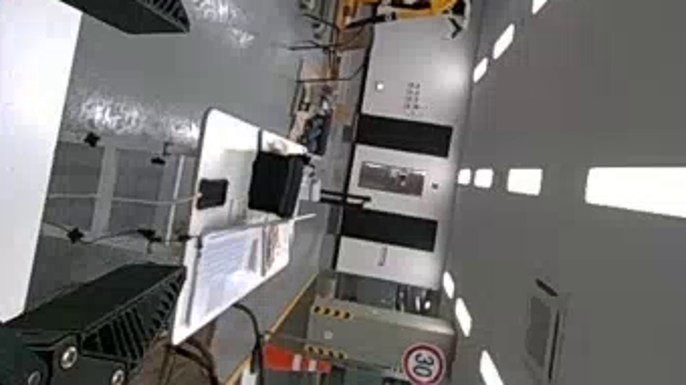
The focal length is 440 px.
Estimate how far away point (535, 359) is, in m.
3.908
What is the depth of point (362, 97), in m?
10.131
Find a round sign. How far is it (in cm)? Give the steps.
Position in the image: (424, 361)
Edges: (404, 365), (444, 365)
Span in pixels = 444 - 404 = 40 px
Physical span ≈ 41.7 cm
Depth = focal length × physical span / span in pixels = 440 × 41.7 / 40 = 458.7 cm
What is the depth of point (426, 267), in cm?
982.5
